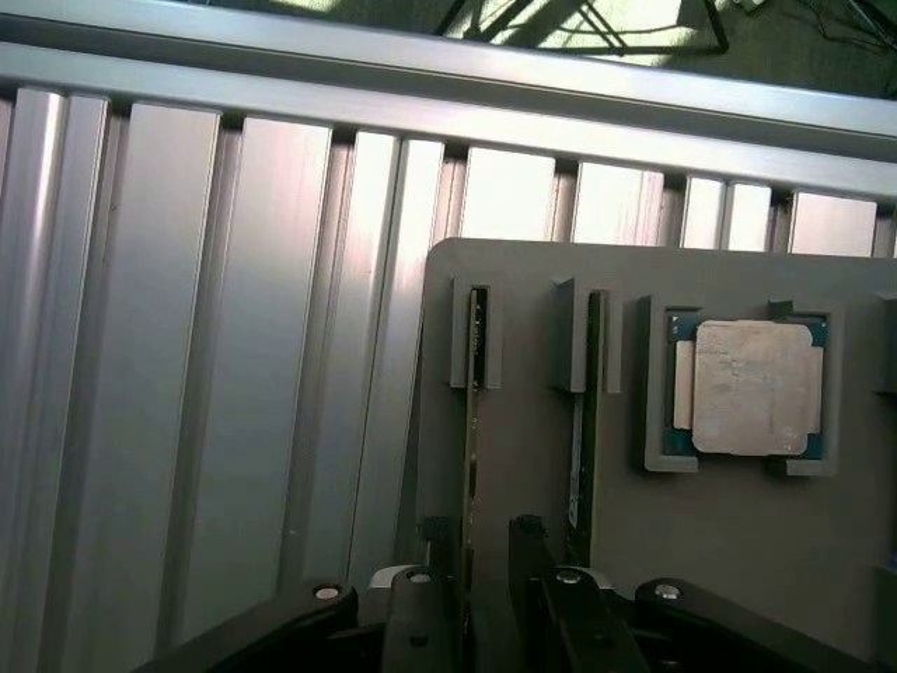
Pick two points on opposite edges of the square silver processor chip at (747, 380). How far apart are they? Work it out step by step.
True size ≈ 4.3 cm
Endpoints: (745, 455), (750, 322)
Size in the image = √((750 − 745)² + (455 − 322)²) = 133 px
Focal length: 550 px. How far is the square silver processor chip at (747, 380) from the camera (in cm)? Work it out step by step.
Depth = focal length × true size ÷ size in the image = 550 × 4.3 ÷ 133 = 17.8 cm
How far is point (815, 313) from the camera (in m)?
0.18
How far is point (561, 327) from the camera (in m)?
0.18
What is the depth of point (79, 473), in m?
0.19
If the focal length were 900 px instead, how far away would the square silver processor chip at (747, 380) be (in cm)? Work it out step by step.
Depth = focal length × true size ÷ size in the image = 900 × 4.3 ÷ 133 = 29.1 cm
